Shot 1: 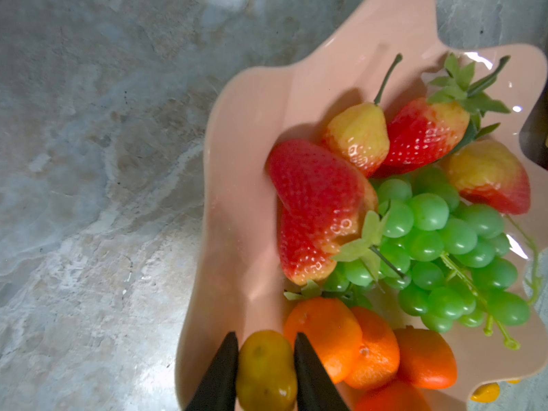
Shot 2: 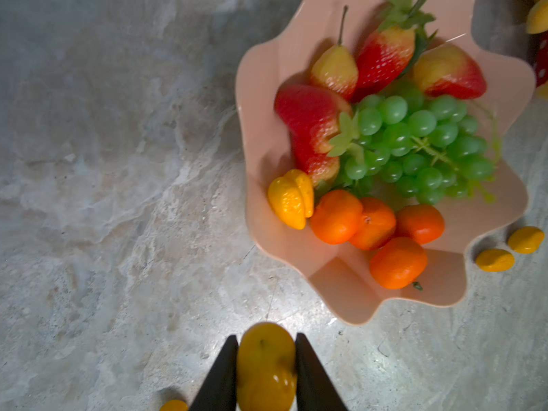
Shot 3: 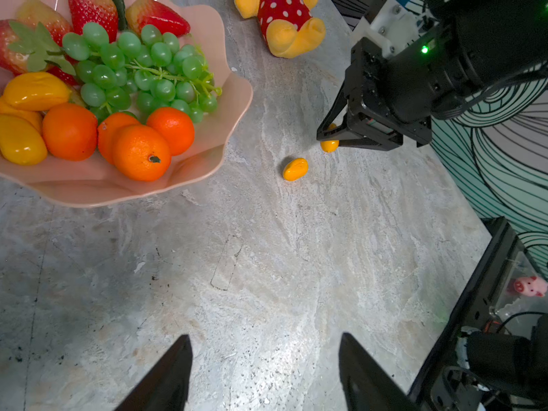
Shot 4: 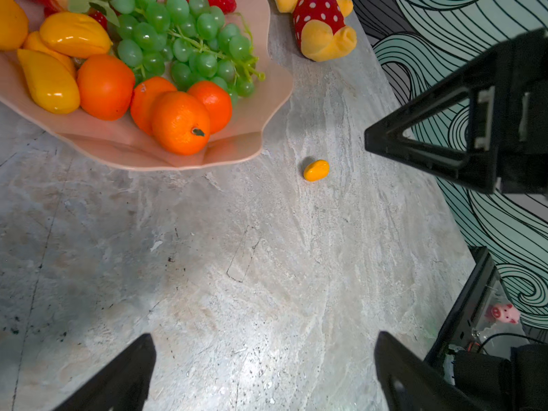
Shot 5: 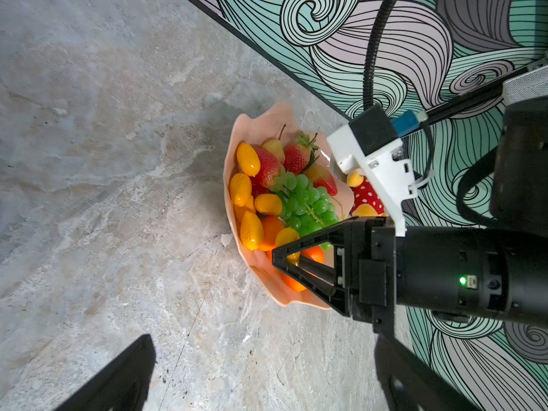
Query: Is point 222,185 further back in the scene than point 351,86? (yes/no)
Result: No.
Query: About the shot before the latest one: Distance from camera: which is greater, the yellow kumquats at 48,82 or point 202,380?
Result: point 202,380
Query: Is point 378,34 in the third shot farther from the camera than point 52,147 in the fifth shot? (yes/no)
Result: Yes.
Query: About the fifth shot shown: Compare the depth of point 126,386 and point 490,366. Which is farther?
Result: point 490,366
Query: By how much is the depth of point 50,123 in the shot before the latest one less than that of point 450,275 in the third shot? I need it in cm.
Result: 23.9
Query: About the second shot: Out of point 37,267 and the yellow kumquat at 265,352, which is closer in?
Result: yellow kumquat at 265,352
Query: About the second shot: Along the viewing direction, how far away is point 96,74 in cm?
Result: 18.0
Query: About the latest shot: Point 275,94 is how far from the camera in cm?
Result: 41.9
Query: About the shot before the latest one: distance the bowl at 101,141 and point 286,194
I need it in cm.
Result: 18.6
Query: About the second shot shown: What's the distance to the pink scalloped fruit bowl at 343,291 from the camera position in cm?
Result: 18.4
